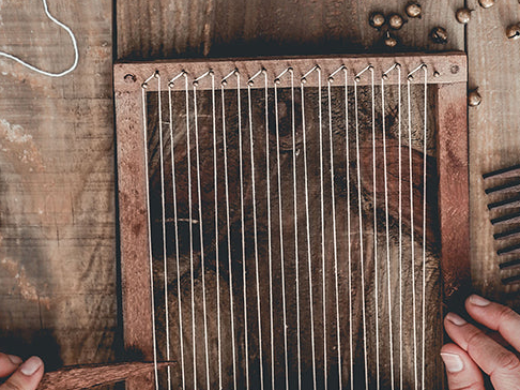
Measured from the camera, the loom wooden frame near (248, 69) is 23.6 inches away.
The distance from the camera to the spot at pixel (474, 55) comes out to 24.7 inches.
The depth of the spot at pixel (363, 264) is 24.6 inches.
